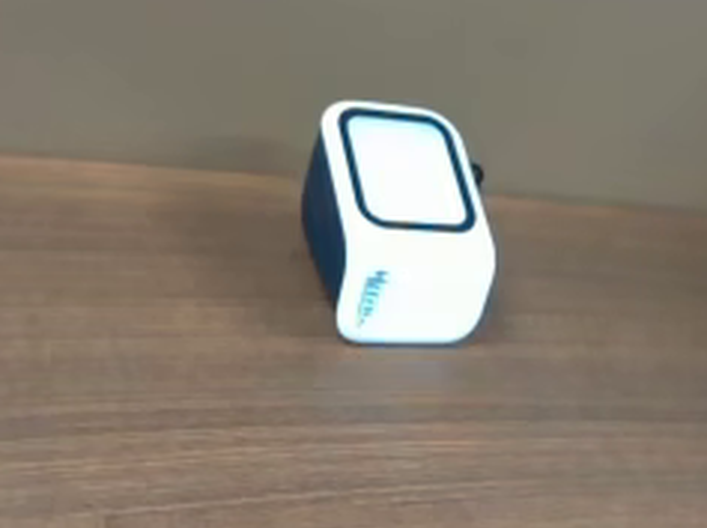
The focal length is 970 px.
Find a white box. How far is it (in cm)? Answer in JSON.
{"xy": [401, 240], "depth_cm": 51.2}
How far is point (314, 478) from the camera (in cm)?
45.8
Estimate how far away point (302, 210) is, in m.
0.59
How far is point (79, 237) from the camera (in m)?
0.55
